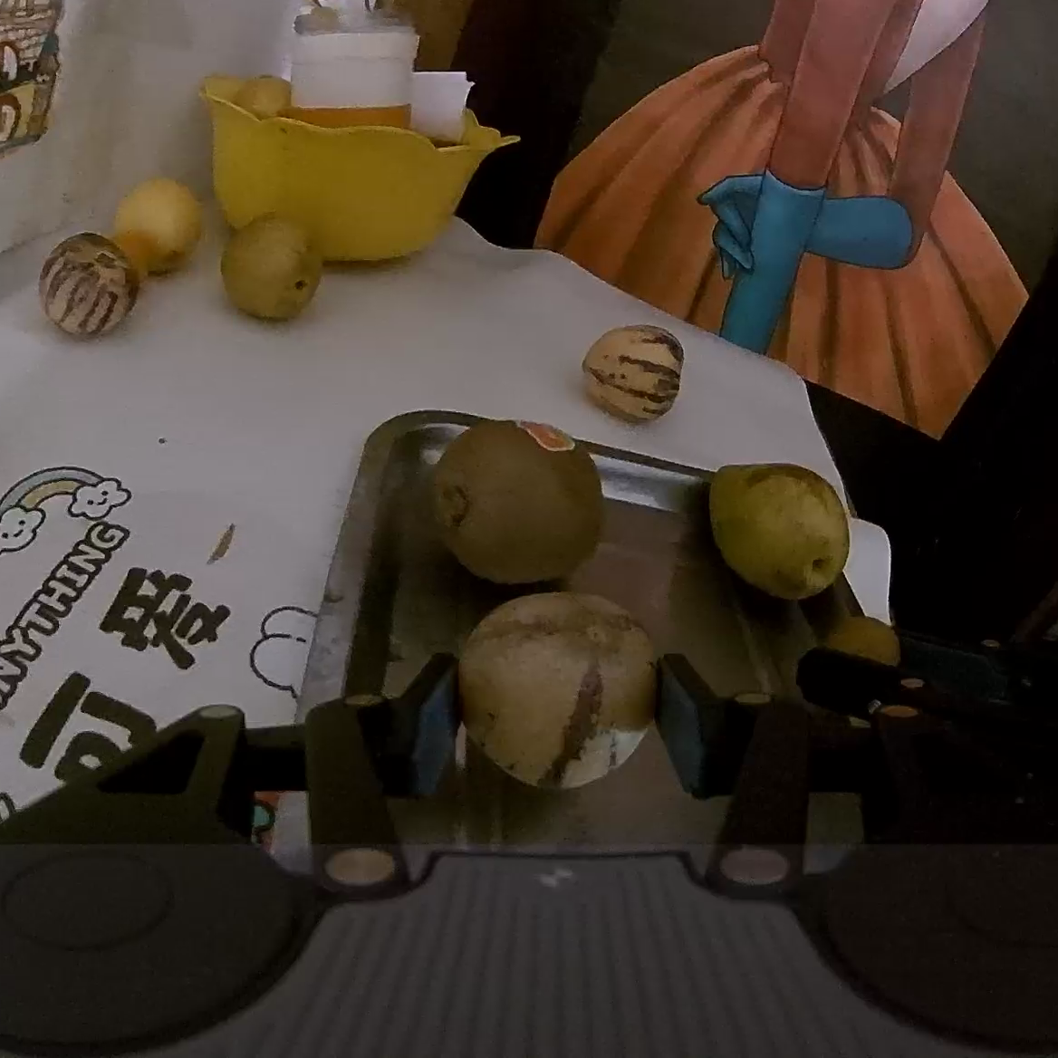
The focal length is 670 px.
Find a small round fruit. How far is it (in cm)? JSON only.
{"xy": [272, 263], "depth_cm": 29.0}
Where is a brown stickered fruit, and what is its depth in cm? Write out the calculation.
Pixel: (518, 491)
Edges: (434, 502), (602, 502)
Span in the image = 602 − 434 = 168 px
Physical span ≈ 5.6 cm
Distance from the camera = focal length × physical span / span in the image = 670 × 5.6 / 168 = 22.3 cm
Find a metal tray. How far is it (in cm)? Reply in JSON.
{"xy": [403, 601], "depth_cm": 20.9}
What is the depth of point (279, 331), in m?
0.312
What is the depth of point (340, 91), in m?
0.325
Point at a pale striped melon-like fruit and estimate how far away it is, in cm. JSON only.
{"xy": [86, 283], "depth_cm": 23.2}
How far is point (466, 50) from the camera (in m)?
0.462
